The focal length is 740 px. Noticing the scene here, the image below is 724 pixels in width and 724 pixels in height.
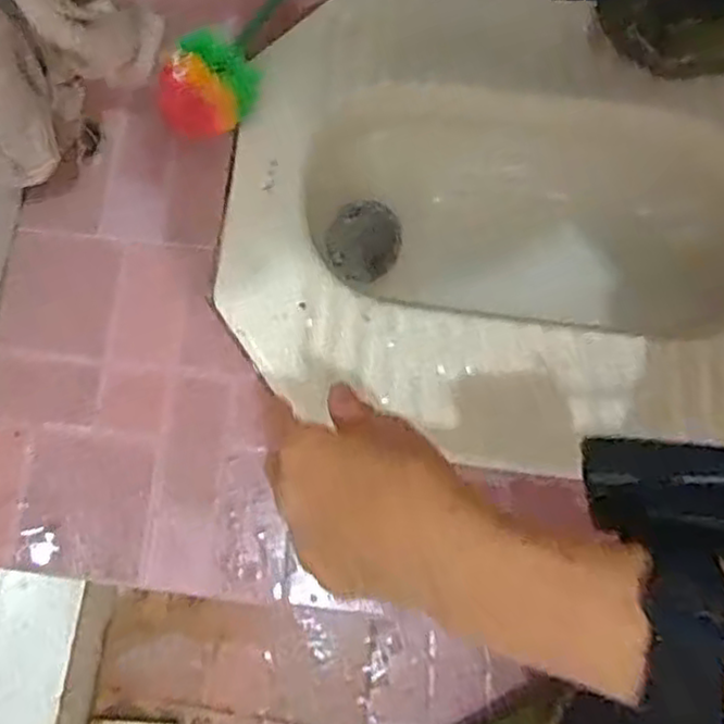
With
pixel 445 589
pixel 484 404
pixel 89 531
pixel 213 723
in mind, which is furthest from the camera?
pixel 213 723

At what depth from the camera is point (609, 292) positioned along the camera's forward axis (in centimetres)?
69.2

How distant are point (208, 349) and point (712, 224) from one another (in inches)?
16.95

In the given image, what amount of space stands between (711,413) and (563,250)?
0.553 feet

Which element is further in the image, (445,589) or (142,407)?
(142,407)

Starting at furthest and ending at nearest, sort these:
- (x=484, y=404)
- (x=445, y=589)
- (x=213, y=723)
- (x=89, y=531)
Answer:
1. (x=213, y=723)
2. (x=484, y=404)
3. (x=89, y=531)
4. (x=445, y=589)

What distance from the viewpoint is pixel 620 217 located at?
2.229ft

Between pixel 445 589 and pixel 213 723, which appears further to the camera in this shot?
pixel 213 723

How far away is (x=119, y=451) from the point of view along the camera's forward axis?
571mm

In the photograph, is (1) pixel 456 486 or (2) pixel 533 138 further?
(2) pixel 533 138

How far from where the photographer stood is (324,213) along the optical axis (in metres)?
0.796

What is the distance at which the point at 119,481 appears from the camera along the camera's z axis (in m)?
0.567

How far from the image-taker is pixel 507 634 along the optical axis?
0.311 metres

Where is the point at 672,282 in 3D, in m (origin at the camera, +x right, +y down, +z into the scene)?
(0.256, -0.077, 0.672)

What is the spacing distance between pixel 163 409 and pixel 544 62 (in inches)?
17.37

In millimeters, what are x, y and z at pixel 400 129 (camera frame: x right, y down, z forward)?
(37, -227, 698)

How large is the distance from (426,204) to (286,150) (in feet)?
0.560

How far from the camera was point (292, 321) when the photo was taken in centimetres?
59.1

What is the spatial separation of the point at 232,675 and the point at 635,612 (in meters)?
0.533

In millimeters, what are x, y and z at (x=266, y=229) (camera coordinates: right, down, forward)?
(-80, -112, 603)

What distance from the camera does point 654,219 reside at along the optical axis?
0.671m

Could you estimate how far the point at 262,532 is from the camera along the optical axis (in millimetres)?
573

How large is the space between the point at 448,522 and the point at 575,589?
0.157 ft
